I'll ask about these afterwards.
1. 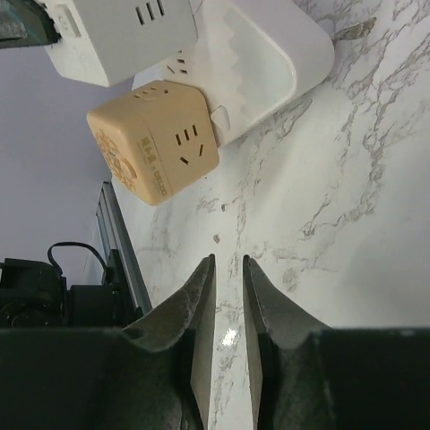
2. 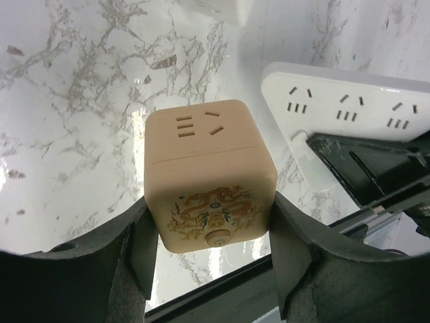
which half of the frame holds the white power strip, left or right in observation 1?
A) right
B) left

B) left

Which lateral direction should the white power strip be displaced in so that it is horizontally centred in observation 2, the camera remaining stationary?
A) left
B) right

A) left

